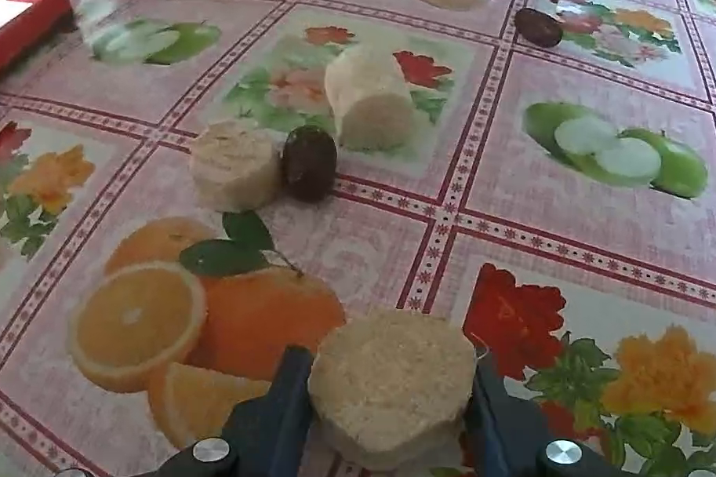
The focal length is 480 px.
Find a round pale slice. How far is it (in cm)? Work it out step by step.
Pixel: (391, 376)
Edges: (323, 422), (469, 341)
Size in pixels = sqrt((469 - 323)^2 + (422 - 341)^2) = 167 px
Real size: about 3.6 cm
Distance from the camera = focal length * real size / size in pixels = 480 * 3.6 / 167 = 10.3 cm
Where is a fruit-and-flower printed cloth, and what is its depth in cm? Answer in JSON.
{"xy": [652, 210], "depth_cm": 16.1}
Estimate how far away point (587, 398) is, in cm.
12.1
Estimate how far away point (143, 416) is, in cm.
11.6
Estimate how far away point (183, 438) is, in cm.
11.4
